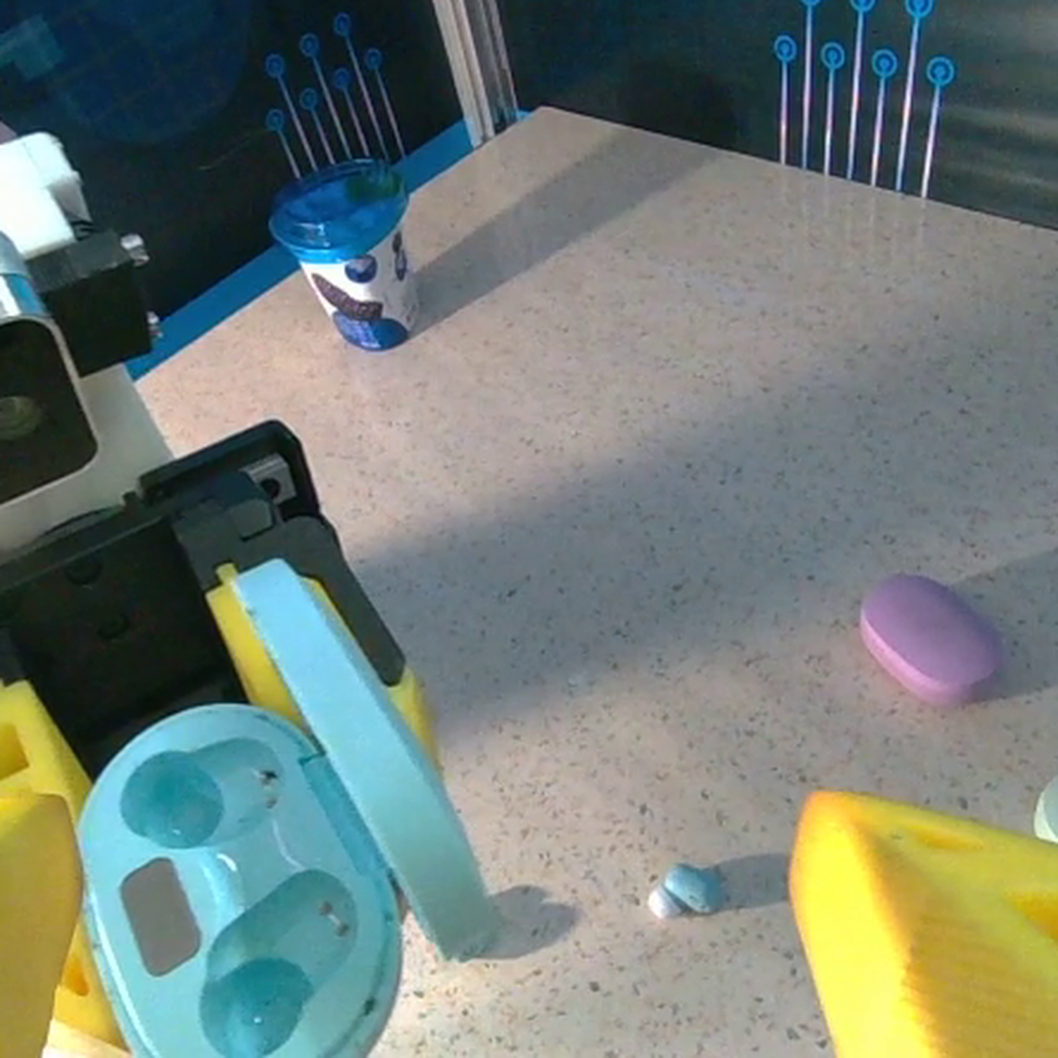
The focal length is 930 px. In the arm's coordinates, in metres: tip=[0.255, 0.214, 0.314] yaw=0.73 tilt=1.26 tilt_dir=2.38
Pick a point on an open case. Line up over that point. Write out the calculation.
Open case: pixel (238, 902)
Where the gripper would land: (486, 932)
Error right in the picture ~ -0.036 m
Error up in the picture ~ 0.011 m
Picture right, in the arm's axes = (cos(yaw), sin(yaw)) = (cos(0.73), sin(0.73)) = (0.745, 0.667)
Picture up, in the arm's axes = (-sin(yaw), cos(yaw)) = (-0.667, 0.745)
Move = error right * picture right + error up * picture up = -0.036 * (0.745, 0.667) + 0.011 * (-0.667, 0.745) = (-0.034, -0.016) m
Goal = tip + move = (0.255, 0.214) + (-0.034, -0.016) = (0.221, 0.198) m
Length of the move = sqrt((-0.034)**2 + (-0.016)**2) = 0.038 m
Already lined up (within 0.02 m)? 0.038 >= 0.02, so no
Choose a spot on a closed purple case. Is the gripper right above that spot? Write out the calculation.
Closed purple case: pixel (933, 638)
Where the gripper would land: (486, 932)
Error right in the picture ~ 0.147 m
Error up in the picture ~ 0.192 m
Picture right, in the arm's axes = (cos(yaw), sin(yaw)) = (cos(0.73), sin(0.73)) = (0.745, 0.667)
Picture up, in the arm's axes = (-sin(yaw), cos(yaw)) = (-0.667, 0.745)
Move = error right * picture right + error up * picture up = 0.147 * (0.745, 0.667) + 0.192 * (-0.667, 0.745) = (-0.019, 0.241) m
Goal = tip + move = (0.255, 0.214) + (-0.019, 0.241) = (0.236, 0.455) m
Length of the move = sqrt((-0.019)**2 + 0.241**2) = 0.242 m
Lined up (within 0.02 m)? 0.242 >= 0.02, so no
